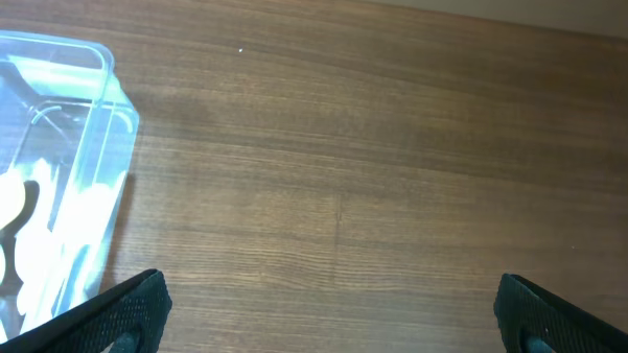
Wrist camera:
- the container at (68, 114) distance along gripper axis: 279 millimeters
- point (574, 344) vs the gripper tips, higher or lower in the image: lower
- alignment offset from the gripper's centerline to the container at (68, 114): left 286 millimeters and down 30 millimeters
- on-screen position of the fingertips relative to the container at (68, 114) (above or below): below
